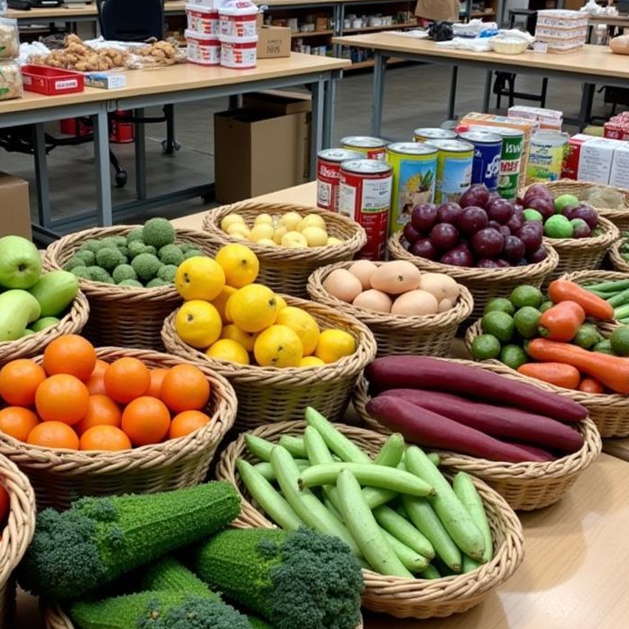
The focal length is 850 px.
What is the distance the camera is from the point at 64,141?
513 cm

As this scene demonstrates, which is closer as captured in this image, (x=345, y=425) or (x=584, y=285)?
(x=345, y=425)

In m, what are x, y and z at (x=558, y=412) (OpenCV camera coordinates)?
(0.39, 0.16, 1.36)

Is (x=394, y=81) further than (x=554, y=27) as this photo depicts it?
Yes

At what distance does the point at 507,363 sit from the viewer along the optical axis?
159 centimetres

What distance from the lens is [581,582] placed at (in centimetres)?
118

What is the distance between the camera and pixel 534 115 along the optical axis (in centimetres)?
289

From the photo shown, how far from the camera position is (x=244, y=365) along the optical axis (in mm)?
1321

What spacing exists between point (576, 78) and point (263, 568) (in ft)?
16.7

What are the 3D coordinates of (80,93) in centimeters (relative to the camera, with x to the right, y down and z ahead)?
(-106, -100, 388)

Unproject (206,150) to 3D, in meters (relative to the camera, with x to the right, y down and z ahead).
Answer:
(-0.87, -1.32, 6.91)

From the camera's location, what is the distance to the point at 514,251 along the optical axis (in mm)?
1781

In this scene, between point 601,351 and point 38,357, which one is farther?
point 601,351

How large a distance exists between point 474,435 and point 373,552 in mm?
300

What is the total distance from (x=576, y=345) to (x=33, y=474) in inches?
39.3

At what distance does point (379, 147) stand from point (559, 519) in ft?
3.46

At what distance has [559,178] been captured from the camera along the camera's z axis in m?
2.68

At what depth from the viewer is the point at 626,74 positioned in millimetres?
4959

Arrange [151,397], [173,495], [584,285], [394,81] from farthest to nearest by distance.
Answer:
[394,81] > [584,285] > [151,397] > [173,495]

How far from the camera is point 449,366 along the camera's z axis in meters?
1.42

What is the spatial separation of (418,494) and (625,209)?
1.47 meters

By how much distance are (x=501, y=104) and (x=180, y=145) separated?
384 cm

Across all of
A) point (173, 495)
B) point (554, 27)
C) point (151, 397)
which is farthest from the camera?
point (554, 27)
